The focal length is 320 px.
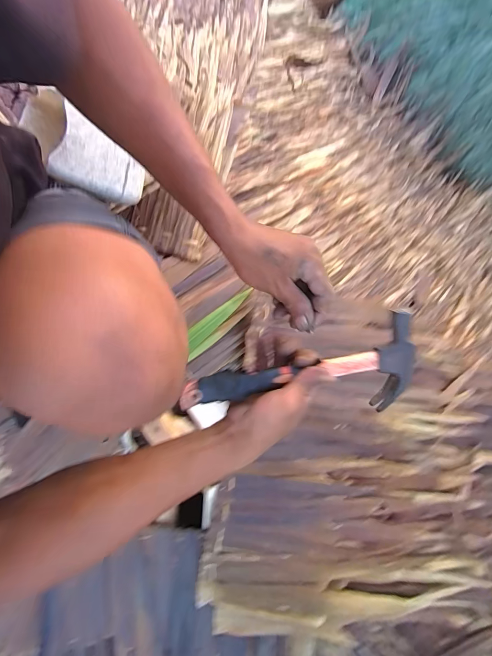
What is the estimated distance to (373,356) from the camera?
353 mm

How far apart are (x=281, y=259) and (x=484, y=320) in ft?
3.950

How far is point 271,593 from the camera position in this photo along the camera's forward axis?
61.6cm

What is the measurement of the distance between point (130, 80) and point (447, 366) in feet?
2.673

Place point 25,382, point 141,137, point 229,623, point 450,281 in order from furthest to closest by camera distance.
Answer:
point 450,281
point 229,623
point 141,137
point 25,382

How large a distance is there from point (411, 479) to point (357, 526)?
0.197 metres

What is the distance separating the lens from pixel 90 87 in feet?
0.839

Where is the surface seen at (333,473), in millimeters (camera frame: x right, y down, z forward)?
(187, 311, 690)

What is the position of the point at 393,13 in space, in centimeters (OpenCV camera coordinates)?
(79.8, -170.6, 175.2)

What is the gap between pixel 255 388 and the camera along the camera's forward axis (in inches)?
13.48

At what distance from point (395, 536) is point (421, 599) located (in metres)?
0.114

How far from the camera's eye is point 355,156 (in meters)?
1.322

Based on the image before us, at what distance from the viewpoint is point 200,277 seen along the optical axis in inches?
25.98

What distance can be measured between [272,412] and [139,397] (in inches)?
6.48

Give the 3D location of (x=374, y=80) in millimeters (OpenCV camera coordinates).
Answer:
(737, -1418, 1854)

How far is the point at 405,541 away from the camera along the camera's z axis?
68.9 centimetres

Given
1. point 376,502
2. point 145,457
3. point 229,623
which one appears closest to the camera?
point 145,457

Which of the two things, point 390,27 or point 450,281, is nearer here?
point 450,281

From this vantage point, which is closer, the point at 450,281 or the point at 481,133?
the point at 450,281

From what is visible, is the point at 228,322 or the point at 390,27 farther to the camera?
the point at 390,27

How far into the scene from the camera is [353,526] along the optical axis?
2.209ft

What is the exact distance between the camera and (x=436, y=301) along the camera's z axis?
108.9 centimetres

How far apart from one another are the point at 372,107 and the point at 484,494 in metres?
1.741
